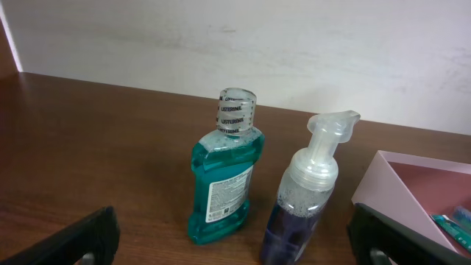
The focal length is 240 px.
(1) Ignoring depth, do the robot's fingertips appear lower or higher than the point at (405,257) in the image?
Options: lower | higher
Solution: higher
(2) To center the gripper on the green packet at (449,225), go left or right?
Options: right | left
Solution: right
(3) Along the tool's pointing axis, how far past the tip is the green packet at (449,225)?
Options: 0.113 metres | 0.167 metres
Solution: 0.167 metres
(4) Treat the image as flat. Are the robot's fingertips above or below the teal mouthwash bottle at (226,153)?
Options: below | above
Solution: below
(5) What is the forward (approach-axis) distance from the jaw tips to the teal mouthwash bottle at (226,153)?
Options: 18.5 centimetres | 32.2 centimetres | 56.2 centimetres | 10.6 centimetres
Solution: 10.6 centimetres
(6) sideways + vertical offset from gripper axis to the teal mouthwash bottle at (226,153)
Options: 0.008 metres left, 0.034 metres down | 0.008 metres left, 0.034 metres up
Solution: 0.008 metres left, 0.034 metres down
